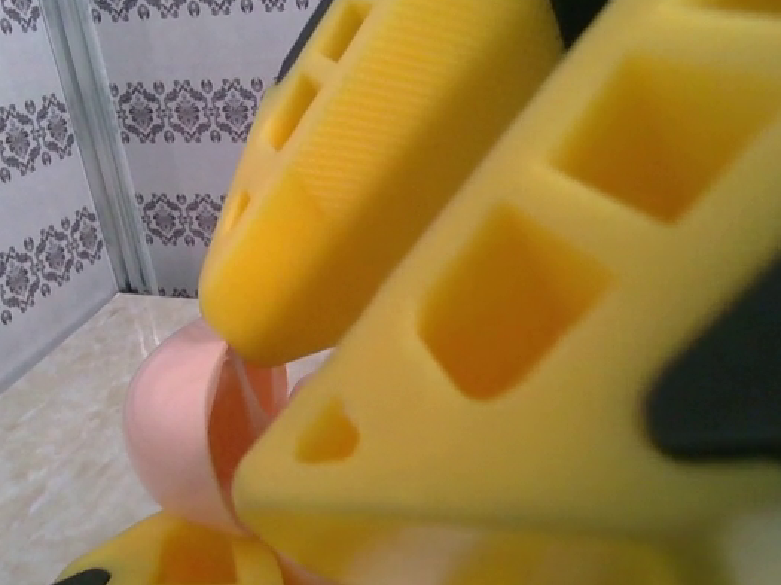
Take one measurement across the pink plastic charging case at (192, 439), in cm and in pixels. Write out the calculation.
Physical span ≈ 2.0 cm
Opposite edges: (170, 511), (224, 342)
Span in pixels = √((224 − 170)² + (511 − 342)²) = 177 px
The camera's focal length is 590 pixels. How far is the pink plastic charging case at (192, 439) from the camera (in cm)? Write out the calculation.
Depth = focal length × physical span ÷ span in pixels = 590 × 2.0 ÷ 177 = 6.7 cm
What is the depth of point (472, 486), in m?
0.030
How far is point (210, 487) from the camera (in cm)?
6.2
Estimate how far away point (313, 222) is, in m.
0.072
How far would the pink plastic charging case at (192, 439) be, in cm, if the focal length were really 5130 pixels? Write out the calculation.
Depth = focal length × physical span ÷ span in pixels = 5130 × 2.0 ÷ 177 = 58.0 cm
